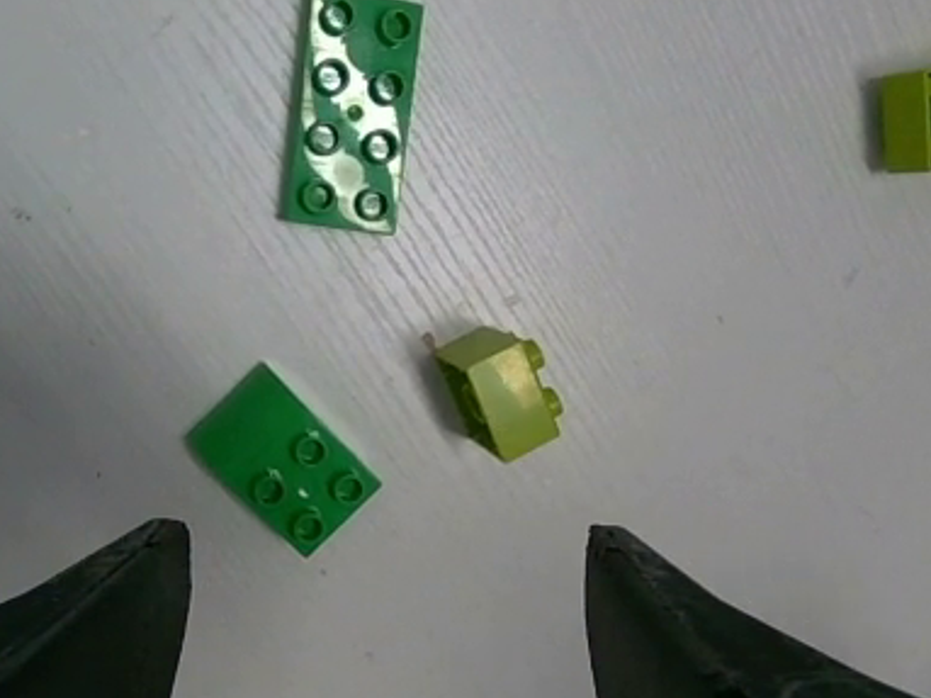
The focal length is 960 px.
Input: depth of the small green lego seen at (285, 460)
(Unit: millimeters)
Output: 270 mm
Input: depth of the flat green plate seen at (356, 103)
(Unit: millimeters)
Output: 263 mm
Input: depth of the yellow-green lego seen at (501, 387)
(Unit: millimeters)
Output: 271 mm
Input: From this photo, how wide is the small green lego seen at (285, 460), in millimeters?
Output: 32 mm
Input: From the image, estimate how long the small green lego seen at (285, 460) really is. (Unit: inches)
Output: 2.0 in
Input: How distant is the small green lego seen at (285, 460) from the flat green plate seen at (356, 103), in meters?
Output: 0.101 m
